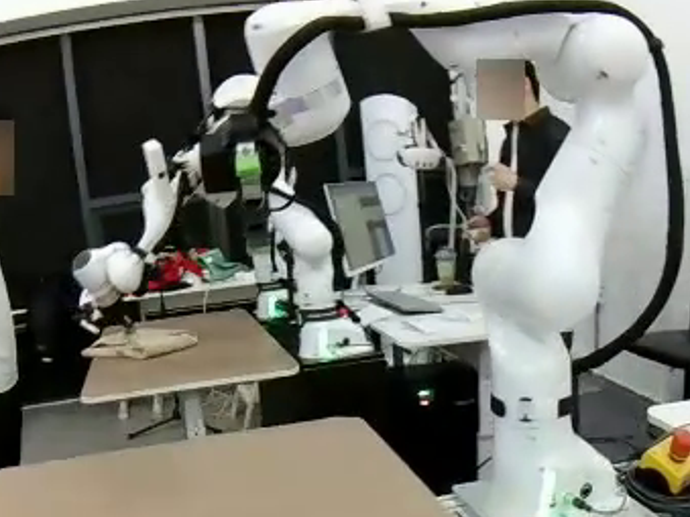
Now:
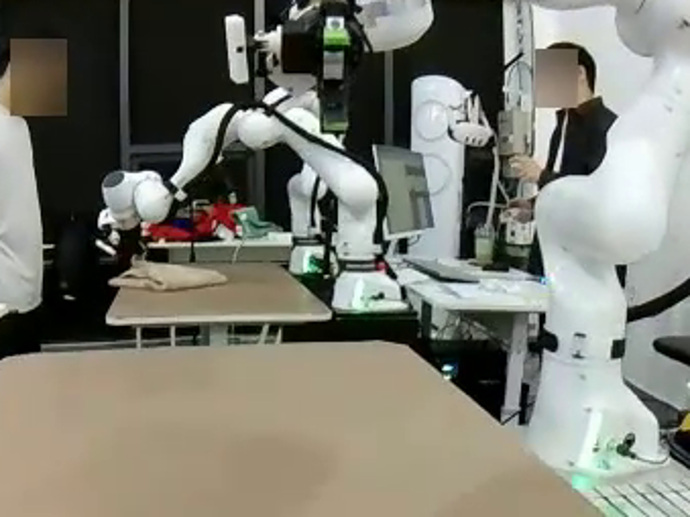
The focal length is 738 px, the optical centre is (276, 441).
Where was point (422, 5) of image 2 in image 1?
[338, 93]
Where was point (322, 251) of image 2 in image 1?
[287, 295]
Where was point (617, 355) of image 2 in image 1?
[565, 412]
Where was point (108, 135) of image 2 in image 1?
[67, 193]
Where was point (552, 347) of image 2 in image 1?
[500, 412]
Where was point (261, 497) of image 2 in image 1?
out of view
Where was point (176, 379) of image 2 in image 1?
[143, 491]
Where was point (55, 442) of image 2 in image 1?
out of view
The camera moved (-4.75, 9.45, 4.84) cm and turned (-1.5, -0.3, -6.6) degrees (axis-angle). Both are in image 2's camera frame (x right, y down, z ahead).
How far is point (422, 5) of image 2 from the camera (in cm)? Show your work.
Match in image 1: (338, 93)
Lens distortion: too large to triangulate
Estimated depth ≈ 77.8 cm
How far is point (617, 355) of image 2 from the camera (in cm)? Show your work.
Match in image 1: (565, 412)
Lens distortion: too large to triangulate
Estimated depth ≈ 89.3 cm
